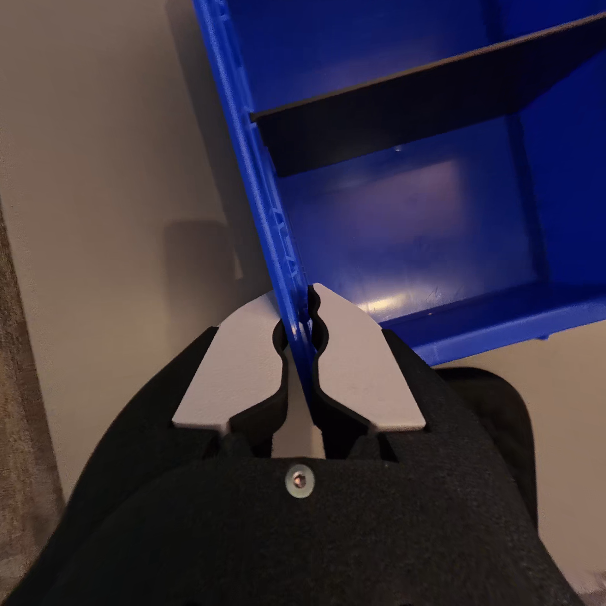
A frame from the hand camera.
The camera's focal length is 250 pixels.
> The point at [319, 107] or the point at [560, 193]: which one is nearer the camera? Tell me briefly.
The point at [319, 107], it seems.
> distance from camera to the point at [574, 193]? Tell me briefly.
The depth is 0.172m.
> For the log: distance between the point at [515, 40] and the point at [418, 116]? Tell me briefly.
That's roughly 0.048m.
